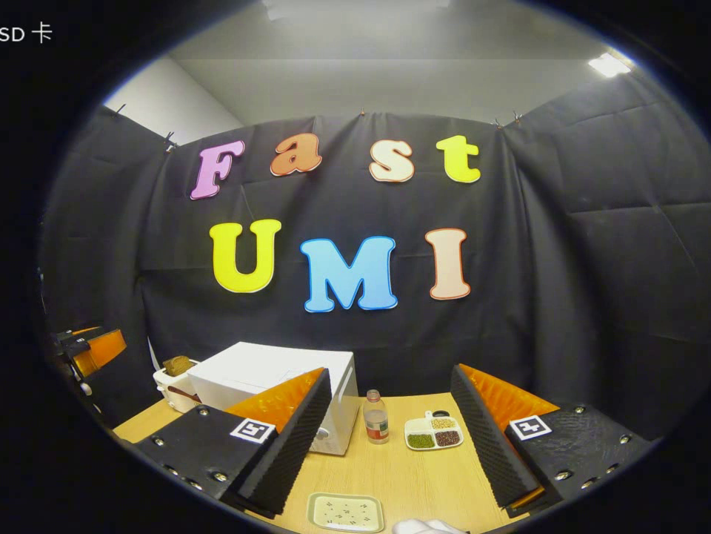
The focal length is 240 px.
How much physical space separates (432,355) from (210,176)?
1.312m

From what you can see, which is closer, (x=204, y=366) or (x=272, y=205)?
(x=204, y=366)

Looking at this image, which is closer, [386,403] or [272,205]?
[386,403]

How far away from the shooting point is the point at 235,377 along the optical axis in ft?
1.518

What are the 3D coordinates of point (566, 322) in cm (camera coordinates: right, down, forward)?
(67.4, 20.3, 52.3)

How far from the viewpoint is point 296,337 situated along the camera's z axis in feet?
2.878

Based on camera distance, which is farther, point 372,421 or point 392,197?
point 392,197

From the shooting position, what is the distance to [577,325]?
1.579ft

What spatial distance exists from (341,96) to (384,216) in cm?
195.3

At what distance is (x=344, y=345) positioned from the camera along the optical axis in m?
0.867

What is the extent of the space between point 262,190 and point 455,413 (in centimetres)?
115.0

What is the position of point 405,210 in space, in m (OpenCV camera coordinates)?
(0.187, -0.248, 0.874)

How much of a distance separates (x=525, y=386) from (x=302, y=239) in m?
1.174

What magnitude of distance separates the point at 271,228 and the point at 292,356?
0.545m

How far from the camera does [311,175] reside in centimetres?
88.8

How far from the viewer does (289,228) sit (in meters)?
0.885

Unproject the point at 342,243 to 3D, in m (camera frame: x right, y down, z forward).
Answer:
(-0.049, -0.098, 0.881)

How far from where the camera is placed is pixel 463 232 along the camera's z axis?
0.854m

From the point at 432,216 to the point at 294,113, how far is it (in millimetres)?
2201

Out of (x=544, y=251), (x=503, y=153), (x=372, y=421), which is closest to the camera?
(x=372, y=421)

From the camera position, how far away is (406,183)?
872 mm

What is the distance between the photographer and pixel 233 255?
0.882 meters

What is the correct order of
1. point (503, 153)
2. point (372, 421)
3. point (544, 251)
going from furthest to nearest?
point (503, 153)
point (544, 251)
point (372, 421)
